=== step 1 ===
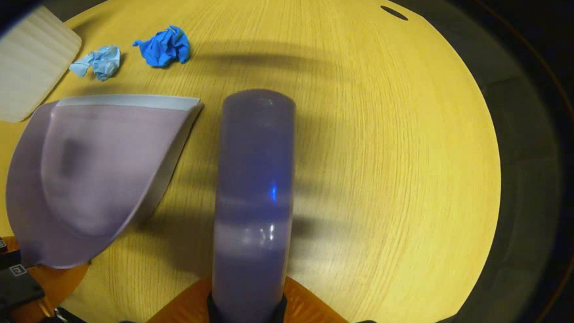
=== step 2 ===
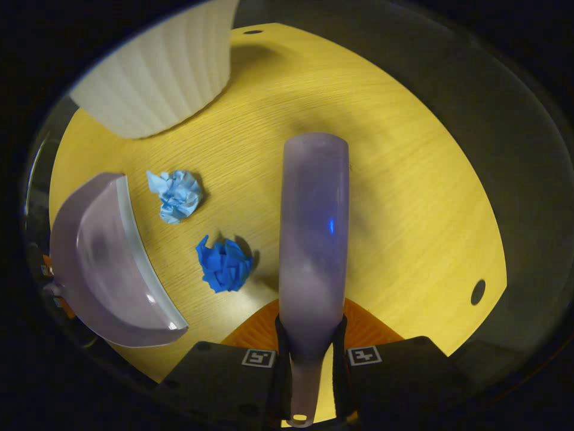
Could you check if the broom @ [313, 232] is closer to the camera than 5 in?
yep
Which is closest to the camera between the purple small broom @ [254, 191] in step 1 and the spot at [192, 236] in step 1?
the purple small broom @ [254, 191] in step 1
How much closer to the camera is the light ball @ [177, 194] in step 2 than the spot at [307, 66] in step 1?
0.9 in
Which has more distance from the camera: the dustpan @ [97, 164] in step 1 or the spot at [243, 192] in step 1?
the dustpan @ [97, 164] in step 1
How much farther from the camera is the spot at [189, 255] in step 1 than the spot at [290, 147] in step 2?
1.1 in
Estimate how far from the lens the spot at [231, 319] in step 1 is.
2.9 in
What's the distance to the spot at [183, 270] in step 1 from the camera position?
4.7 in
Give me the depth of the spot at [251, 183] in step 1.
3.3 in
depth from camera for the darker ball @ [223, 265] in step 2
5.2 in
